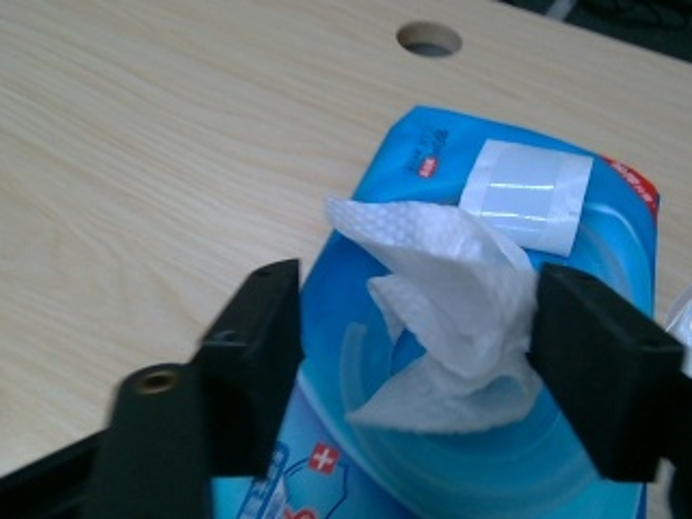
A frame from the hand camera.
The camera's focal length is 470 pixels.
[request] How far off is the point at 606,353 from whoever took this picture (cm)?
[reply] 7.3
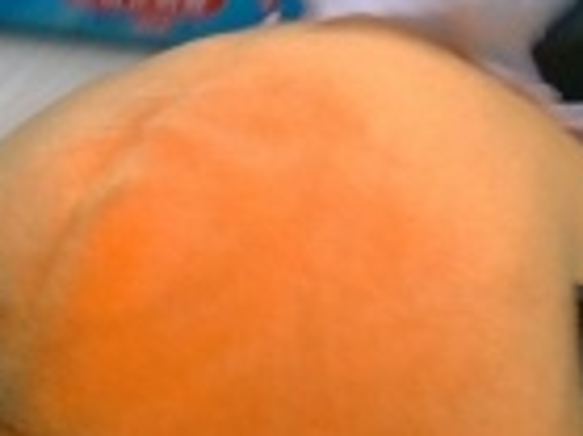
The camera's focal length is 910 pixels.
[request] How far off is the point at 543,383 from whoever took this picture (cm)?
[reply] 8.4
